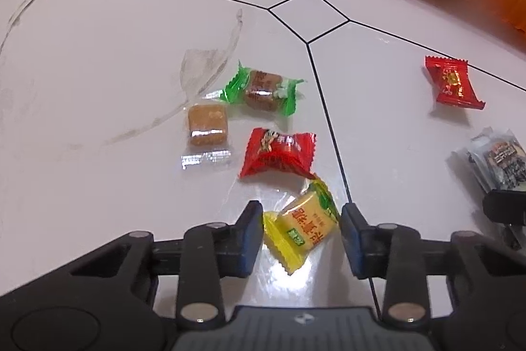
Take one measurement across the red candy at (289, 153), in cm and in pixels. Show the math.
True size ≈ 3.7 cm
Opposite edges: (245, 153), (314, 153)
Size in the image = 314 - 245 = 69 px
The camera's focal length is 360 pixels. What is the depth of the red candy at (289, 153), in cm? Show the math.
Depth = focal length * true size / size in the image = 360 * 3.7 / 69 = 19.3 cm
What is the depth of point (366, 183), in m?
0.197
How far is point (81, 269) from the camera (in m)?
0.071
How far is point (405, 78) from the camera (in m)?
0.242
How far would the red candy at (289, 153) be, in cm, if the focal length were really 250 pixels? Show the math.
Depth = focal length * true size / size in the image = 250 * 3.7 / 69 = 13.4 cm
